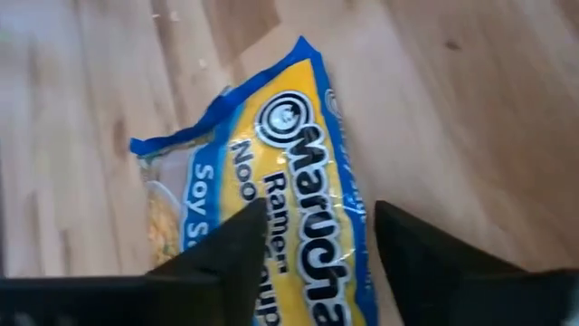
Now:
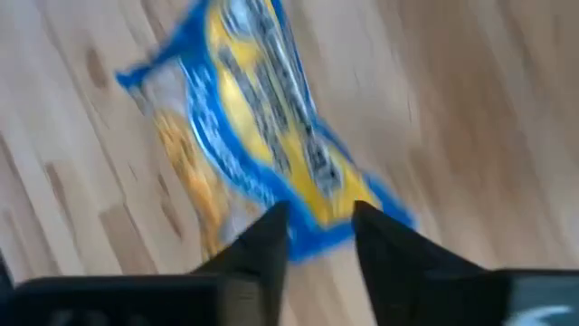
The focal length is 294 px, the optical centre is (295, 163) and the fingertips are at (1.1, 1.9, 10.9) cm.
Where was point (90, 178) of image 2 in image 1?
[94, 247]
